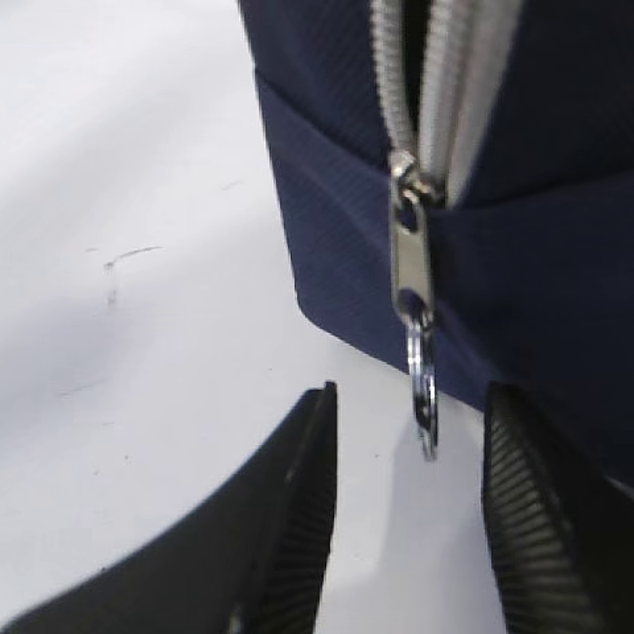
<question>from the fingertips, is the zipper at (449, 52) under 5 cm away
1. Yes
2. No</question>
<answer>2.</answer>
